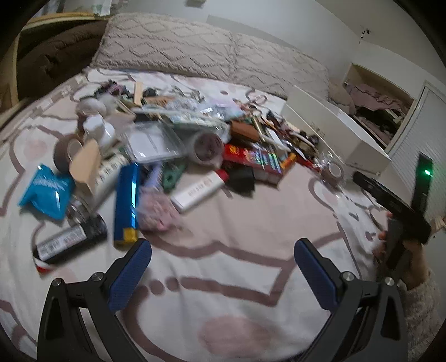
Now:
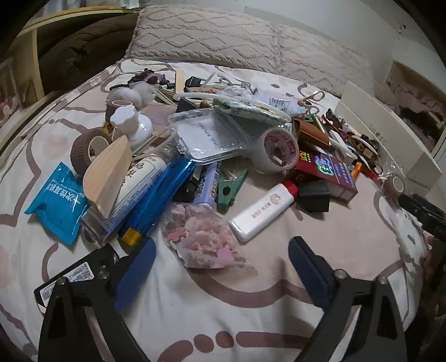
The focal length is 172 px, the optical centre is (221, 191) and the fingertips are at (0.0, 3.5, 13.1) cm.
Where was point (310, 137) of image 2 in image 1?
[243, 136]
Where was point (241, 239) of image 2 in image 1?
[180, 210]
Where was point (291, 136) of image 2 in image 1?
[220, 135]
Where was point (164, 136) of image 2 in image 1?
[122, 141]
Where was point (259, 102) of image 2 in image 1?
[200, 113]
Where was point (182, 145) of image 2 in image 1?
[130, 150]
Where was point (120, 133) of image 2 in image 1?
[91, 138]
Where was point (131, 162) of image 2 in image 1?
[101, 159]
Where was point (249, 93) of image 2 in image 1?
[196, 101]
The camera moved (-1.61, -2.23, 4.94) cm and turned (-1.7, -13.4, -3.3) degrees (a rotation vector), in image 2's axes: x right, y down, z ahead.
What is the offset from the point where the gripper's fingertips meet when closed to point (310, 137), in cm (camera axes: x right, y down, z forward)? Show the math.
In image 1: (243, 136)
Lens distortion: too large to triangulate
Estimated depth: about 17.0 cm
Right of the camera: about 10.2 cm
Down from the camera: about -6.1 cm
Offset = (right, down, depth) - fingertips = (10.2, -6.1, 17.0) - (0.0, 3.5, 13.1) = (10.2, -9.6, 3.9) cm
Between the fingers? no
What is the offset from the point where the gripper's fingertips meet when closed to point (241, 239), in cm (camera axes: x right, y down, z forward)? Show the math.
In image 1: (180, 210)
Lens distortion: small
With the camera's turn undone = (180, 210) rotated by (1.7, 13.4, 3.3) degrees = (220, 203)
Disparity in y = 203 - 239 = -36 px
Pixels from centre = 203 - 191 = 12 px
Depth = (focal length * move down - pixels from centre * move ahead) / disparity = (172 * (-2.23) - 12 * 4.94) / (-36) = (-383.56 - 59.28) / (-36) = -442.84 / (-36) = 12.3 cm
Right of the camera = (x - centre x) * depth / focal length = (241 - 221) * 12.3 / 172 = 1.4 cm
Down from the camera = (y - centre y) * depth / focal length = (239 - 191) * 12.3 / 172 = 3.4 cm
Offset = (right, down, depth) - fingertips = (1.4, 3.4, 12.3) - (0.0, 3.5, 13.1) = (1.4, -0.1, -0.8) cm
Between the fingers? yes
